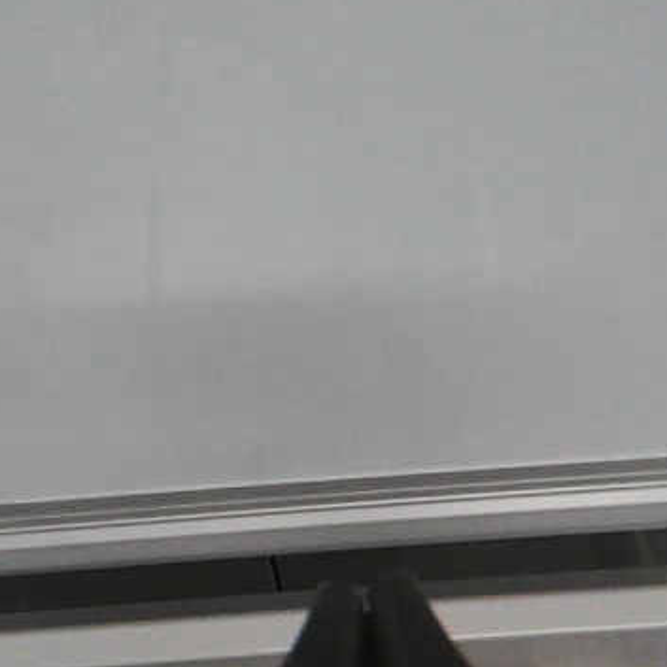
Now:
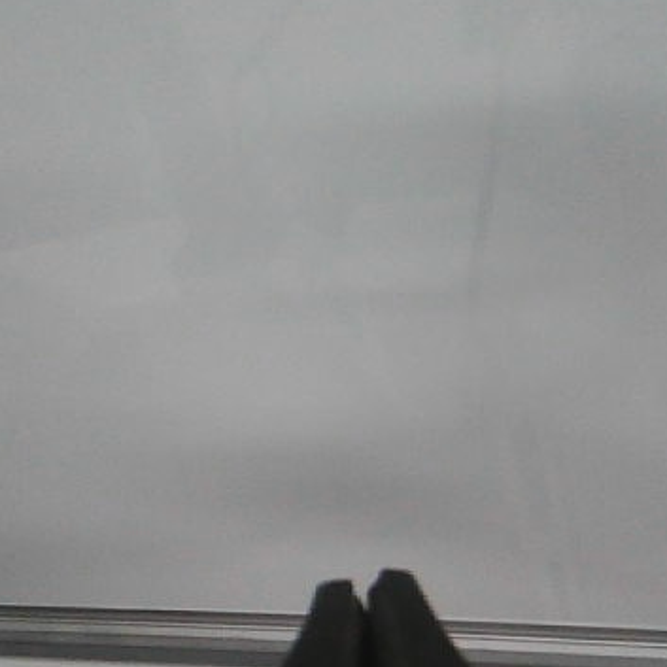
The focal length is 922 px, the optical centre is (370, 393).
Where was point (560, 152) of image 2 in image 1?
out of view
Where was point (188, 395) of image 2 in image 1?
out of view
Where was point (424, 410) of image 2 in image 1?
out of view
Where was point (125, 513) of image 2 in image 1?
out of view
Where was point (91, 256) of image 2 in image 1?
out of view
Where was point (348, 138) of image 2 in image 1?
out of view
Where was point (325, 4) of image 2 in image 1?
out of view
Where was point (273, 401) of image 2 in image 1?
out of view
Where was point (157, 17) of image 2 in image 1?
out of view
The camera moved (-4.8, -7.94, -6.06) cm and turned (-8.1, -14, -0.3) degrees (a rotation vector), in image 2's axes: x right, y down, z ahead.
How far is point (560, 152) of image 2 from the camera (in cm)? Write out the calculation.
In image 1: out of view, so can't triangulate
Depth by eye: about 19.0 cm
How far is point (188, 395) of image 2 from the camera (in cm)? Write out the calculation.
In image 1: out of view, so can't triangulate
Depth by eye: about 24.7 cm
